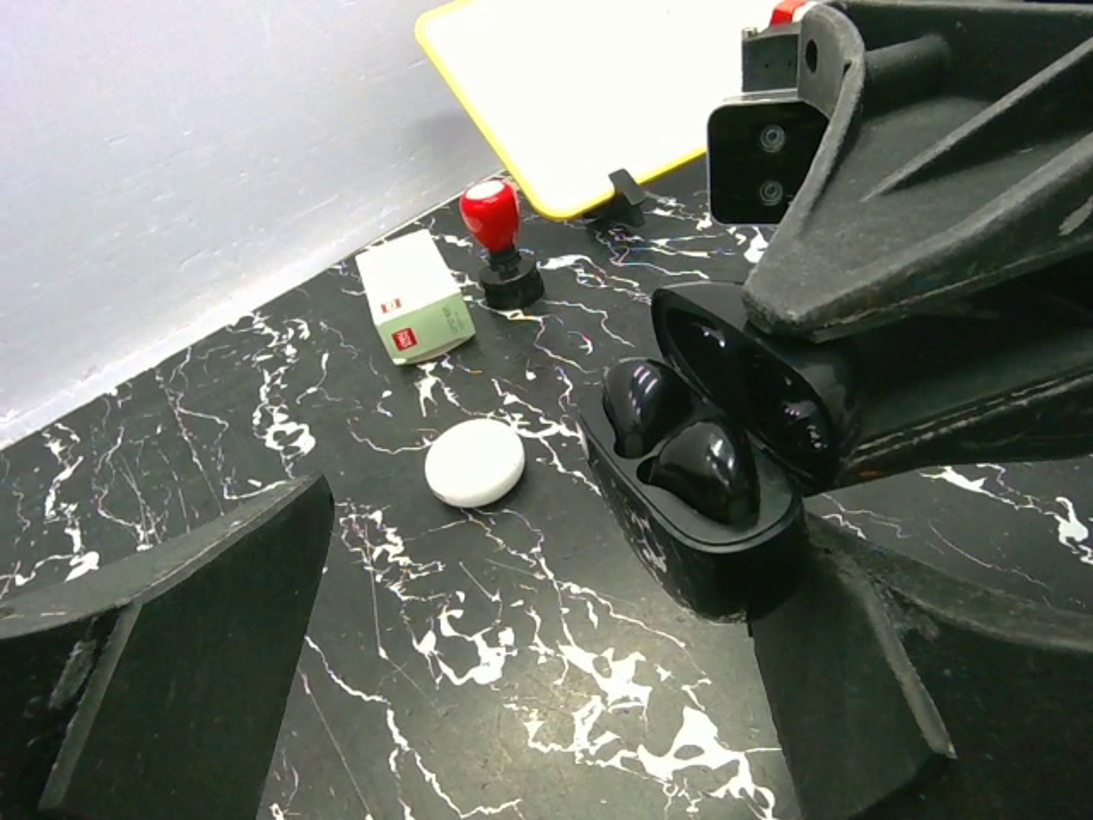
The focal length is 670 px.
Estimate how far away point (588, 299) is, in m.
0.431
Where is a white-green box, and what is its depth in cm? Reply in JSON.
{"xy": [415, 298], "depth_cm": 40.7}
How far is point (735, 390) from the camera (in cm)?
10.5
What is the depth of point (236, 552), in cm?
10.5
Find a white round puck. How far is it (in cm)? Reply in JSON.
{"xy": [475, 460], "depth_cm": 32.5}
